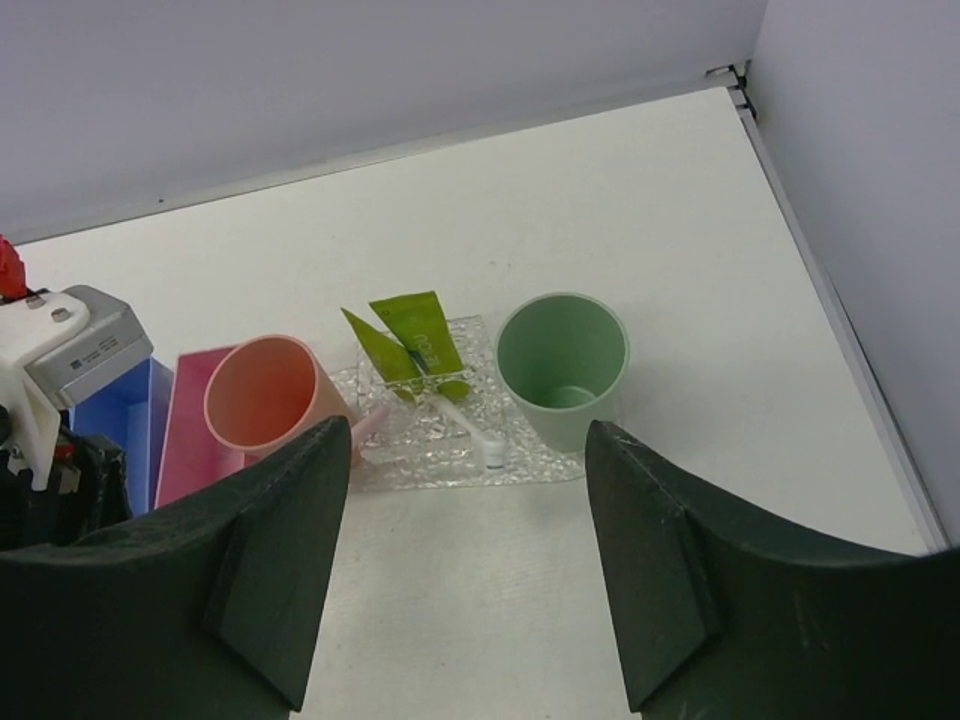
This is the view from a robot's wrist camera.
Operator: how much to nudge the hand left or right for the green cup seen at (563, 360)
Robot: 2.8 inches right
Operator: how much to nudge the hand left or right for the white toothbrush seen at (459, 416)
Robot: 0.5 inches left
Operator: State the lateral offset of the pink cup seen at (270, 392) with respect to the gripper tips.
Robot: 6.4 inches left
